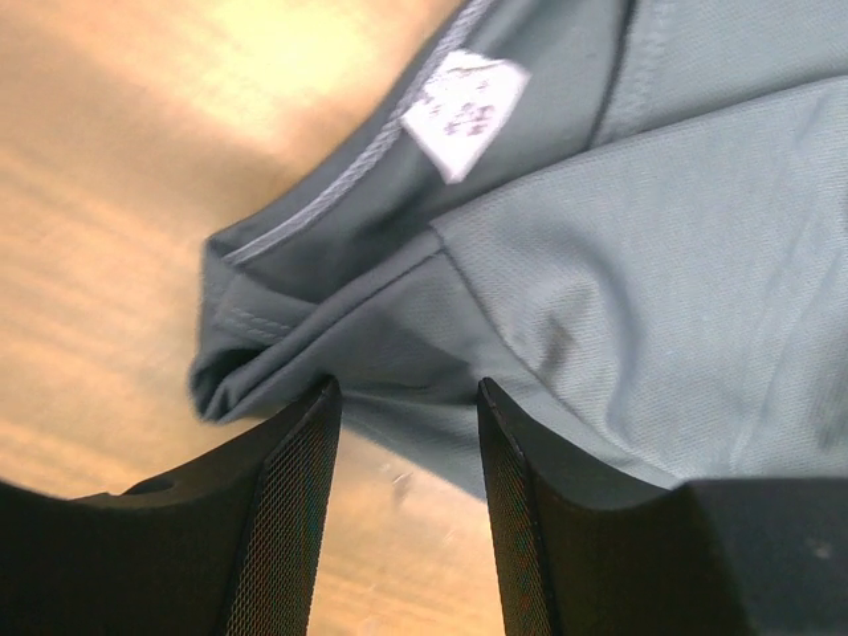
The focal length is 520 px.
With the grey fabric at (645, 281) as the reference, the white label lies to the left in the picture.
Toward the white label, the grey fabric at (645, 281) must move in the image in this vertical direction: up.
